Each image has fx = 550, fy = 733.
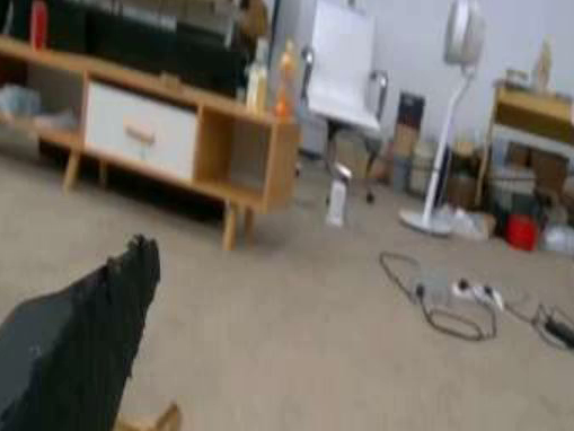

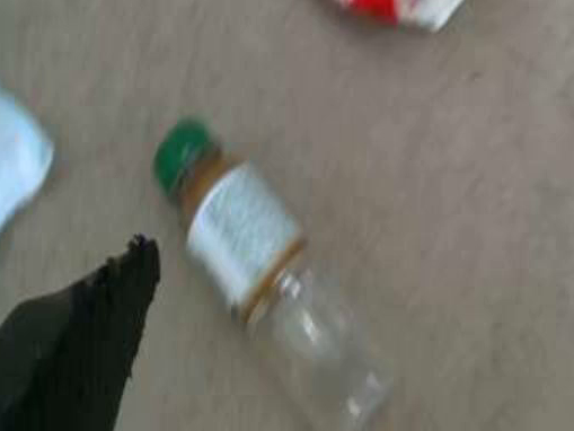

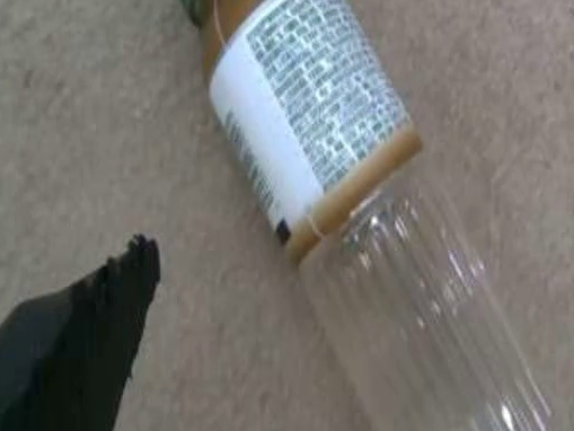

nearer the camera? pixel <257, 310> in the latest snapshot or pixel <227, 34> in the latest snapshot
pixel <227, 34> in the latest snapshot
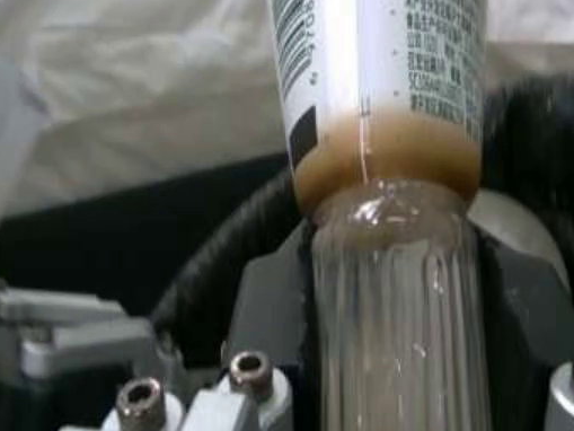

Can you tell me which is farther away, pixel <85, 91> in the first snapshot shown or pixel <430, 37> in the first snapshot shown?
pixel <430, 37> in the first snapshot shown
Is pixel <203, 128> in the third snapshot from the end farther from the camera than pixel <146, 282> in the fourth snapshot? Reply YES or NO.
NO
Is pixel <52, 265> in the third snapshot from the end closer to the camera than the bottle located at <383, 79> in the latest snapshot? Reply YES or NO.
NO
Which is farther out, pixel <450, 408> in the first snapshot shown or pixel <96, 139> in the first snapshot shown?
pixel <96, 139> in the first snapshot shown
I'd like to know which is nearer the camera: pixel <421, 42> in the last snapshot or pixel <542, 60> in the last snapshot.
pixel <421, 42> in the last snapshot
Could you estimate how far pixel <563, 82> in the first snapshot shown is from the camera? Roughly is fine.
~14 feet
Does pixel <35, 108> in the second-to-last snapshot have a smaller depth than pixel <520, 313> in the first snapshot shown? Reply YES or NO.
YES
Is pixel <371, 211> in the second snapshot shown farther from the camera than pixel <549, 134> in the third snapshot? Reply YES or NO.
YES
